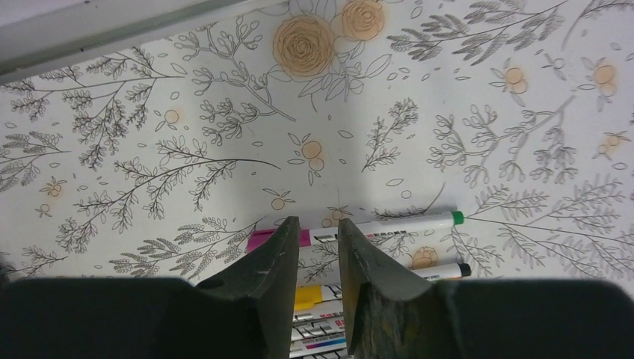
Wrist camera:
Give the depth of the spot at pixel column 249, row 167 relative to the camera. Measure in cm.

Roughly 21.3 cm.

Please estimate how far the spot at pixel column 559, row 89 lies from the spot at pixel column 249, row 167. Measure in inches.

It's about 8.2 in.

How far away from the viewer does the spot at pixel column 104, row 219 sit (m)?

That's 0.217 m.

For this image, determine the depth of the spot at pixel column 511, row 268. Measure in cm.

It's 22.0 cm away.

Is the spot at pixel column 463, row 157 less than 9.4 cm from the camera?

no

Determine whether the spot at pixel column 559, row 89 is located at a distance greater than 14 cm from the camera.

yes

